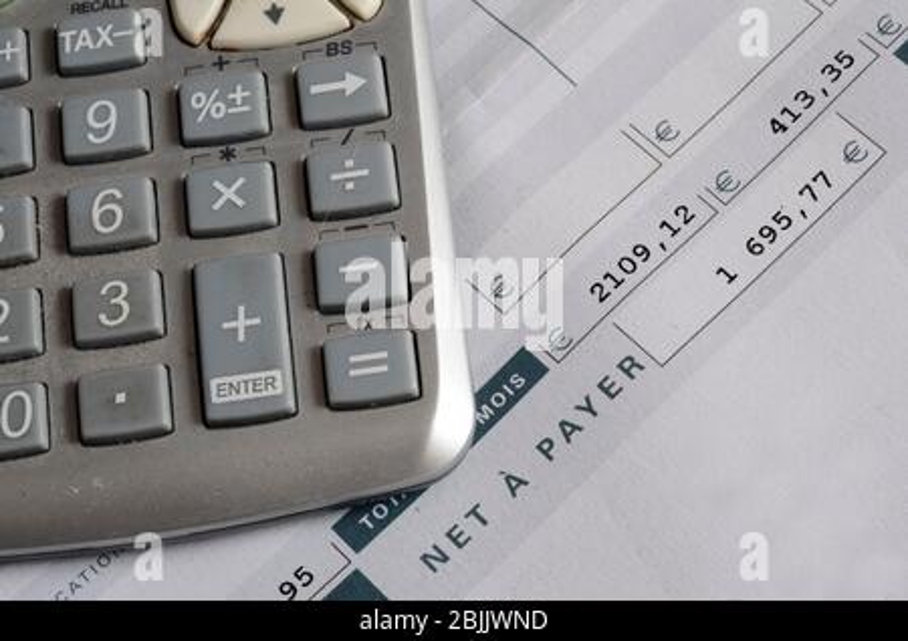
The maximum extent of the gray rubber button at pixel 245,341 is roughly 1 in.
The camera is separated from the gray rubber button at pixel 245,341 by 11 in.
